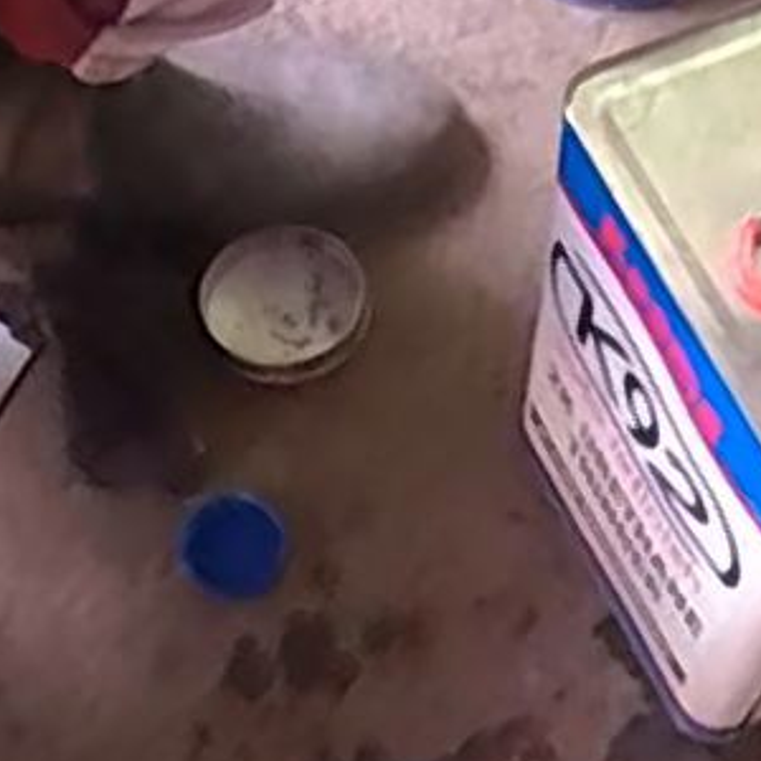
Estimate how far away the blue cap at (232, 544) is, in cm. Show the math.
Edge pixels: (177, 544), (287, 544)
Real size ≈ 4.9 cm
Apparent size = 287 - 177 = 110 px
Focal length ≈ 1590 px
Distance from the camera = focal length · real size / apparent size = 1590 · 4.9 / 110 = 70.8 cm
